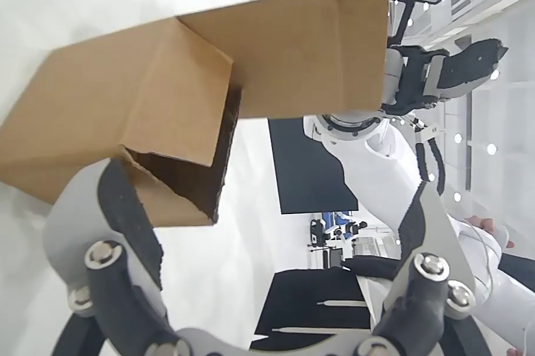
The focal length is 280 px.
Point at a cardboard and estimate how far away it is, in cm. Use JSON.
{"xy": [157, 96], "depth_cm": 11.9}
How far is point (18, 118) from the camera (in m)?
0.127
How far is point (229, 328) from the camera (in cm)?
35.6
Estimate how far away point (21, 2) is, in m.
0.141
